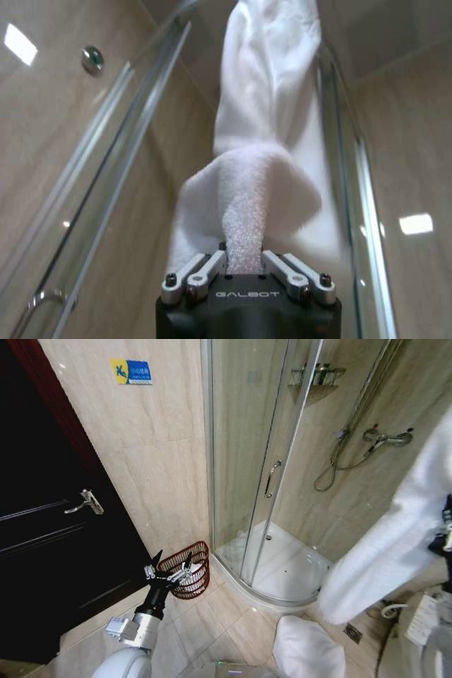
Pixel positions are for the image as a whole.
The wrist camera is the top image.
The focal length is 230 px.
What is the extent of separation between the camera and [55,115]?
0.878 m

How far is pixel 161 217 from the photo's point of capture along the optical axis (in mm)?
1171

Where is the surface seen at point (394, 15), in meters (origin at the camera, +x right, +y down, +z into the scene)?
(0.793, -0.560, 1.094)

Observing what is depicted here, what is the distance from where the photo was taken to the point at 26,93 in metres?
0.822

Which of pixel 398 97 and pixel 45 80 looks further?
pixel 398 97

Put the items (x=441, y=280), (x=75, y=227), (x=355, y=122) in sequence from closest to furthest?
(x=75, y=227) → (x=441, y=280) → (x=355, y=122)

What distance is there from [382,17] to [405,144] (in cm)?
49.8

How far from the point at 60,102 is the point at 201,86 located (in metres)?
0.872

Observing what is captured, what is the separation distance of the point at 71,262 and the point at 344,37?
136.3 centimetres

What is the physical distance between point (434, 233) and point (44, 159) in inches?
52.27

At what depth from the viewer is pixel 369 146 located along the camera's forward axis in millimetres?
1081

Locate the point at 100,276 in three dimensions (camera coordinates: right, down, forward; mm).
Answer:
(-504, 308, 898)

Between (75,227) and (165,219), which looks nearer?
(75,227)

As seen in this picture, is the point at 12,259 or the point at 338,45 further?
the point at 338,45

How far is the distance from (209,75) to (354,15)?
2.787 ft

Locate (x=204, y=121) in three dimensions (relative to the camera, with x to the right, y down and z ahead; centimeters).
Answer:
(-16.7, -26.0, 158.9)

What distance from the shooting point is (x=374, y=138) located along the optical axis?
3.548 feet

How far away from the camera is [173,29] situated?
90.1 centimetres

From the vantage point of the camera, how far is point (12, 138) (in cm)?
76.5

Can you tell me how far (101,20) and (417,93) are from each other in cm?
151.1

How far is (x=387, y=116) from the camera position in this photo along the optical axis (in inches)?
42.96

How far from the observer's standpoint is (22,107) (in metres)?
0.804

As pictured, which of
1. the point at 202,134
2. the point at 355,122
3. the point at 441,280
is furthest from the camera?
the point at 202,134
